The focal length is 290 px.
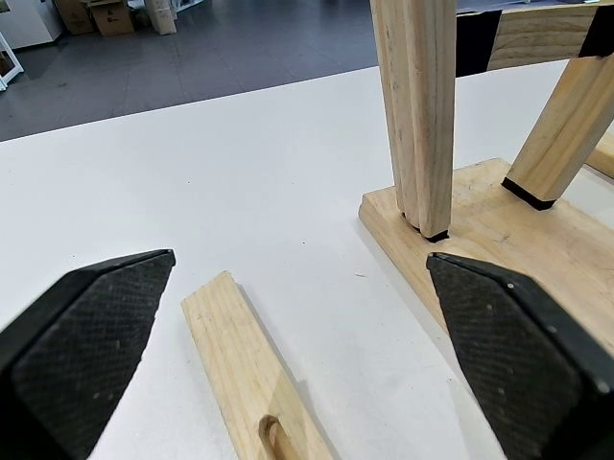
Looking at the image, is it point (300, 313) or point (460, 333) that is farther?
point (300, 313)

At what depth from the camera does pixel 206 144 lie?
353 millimetres

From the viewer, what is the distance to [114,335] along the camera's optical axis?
0.068 m

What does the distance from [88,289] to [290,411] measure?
4.25 inches

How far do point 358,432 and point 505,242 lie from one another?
0.491ft

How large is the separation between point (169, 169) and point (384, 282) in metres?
0.260

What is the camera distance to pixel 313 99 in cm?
42.7

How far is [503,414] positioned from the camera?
62mm

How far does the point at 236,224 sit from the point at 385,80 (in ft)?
0.532

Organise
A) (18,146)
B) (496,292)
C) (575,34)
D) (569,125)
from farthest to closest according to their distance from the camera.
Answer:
(18,146) → (569,125) → (575,34) → (496,292)

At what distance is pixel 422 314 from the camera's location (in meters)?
0.188

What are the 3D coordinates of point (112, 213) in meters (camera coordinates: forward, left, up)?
(0.273, 0.182, 0.030)

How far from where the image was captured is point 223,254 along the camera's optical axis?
0.232m

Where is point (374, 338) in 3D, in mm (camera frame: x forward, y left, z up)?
(179, -42, -58)

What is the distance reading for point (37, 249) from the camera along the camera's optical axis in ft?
0.801

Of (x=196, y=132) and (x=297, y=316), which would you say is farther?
(x=196, y=132)

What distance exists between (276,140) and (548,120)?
25.8 centimetres

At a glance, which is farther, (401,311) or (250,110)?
(250,110)

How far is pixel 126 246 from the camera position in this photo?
0.243m

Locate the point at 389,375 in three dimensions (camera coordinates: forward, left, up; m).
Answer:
(0.164, -0.047, -0.073)

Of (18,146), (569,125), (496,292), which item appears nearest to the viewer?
(496,292)

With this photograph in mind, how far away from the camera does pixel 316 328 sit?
0.610ft

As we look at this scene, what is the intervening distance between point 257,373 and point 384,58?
167mm
